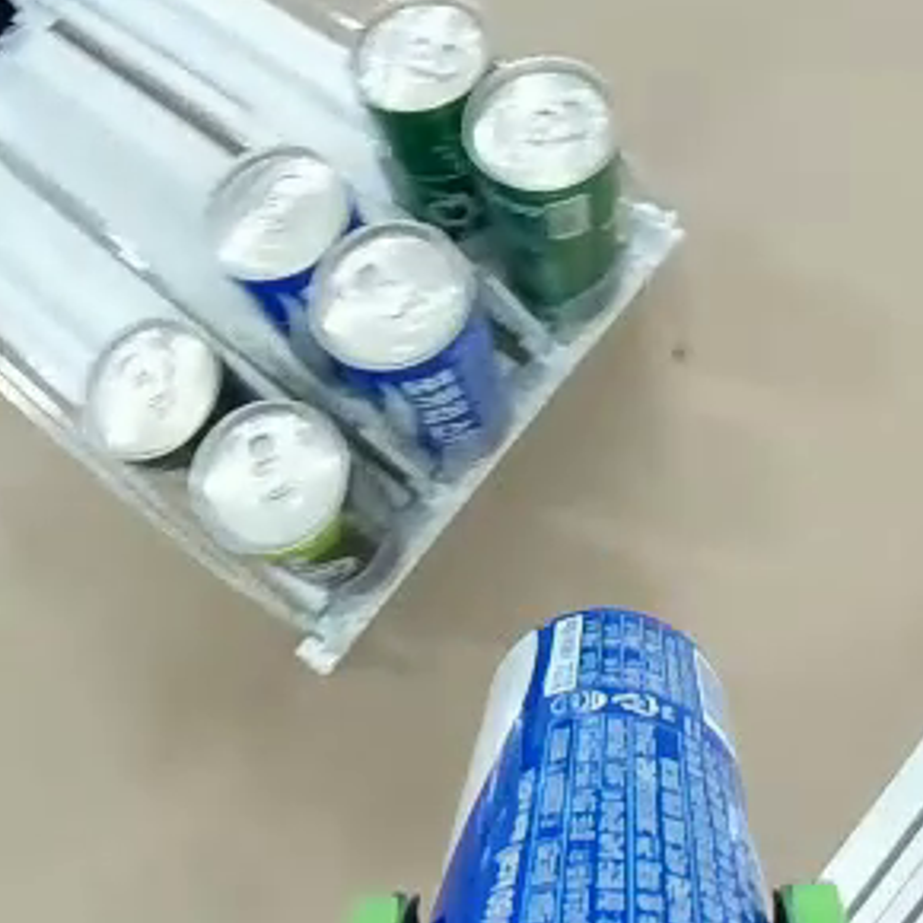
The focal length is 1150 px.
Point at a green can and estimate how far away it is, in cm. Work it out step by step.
Position in the image: (542, 125)
Edges: (486, 198), (621, 172)
Size in the image = √((621 - 486)² + (198 - 172)²) = 137 px
Actual size ≈ 4.6 cm
Distance = focal length × actual size / size in the image = 1150 × 4.6 / 137 = 38.6 cm
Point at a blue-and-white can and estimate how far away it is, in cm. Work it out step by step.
Position in the image: (399, 323)
Edges: (368, 392), (476, 284)
Size in the image = √((476 - 368)² + (392 - 284)²) = 153 px
Actual size ≈ 5.0 cm
Distance = focal length × actual size / size in the image = 1150 × 5.0 / 153 = 37.6 cm
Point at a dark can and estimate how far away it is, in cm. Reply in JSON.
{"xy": [160, 389], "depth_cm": 37.0}
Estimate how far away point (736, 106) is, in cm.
51.2
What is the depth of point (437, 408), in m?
0.399
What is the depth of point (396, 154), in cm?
40.1
